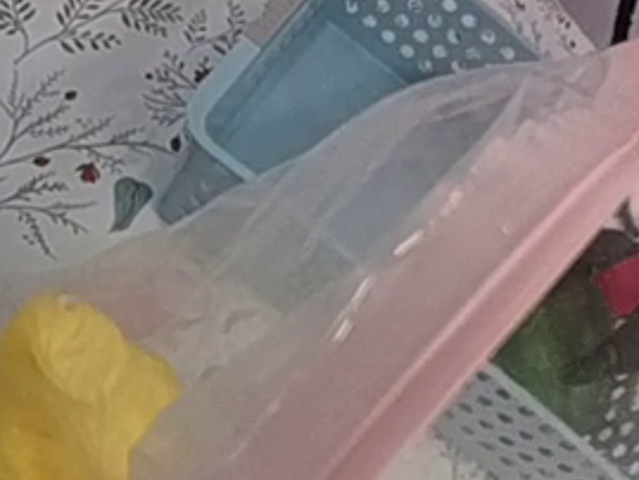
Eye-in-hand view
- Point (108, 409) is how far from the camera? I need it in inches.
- I'd say 8.2 inches.
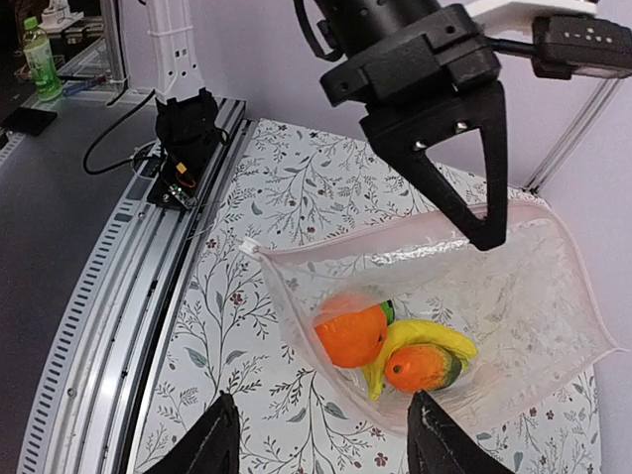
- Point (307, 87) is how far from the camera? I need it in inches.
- I'd say 25.2 inches.
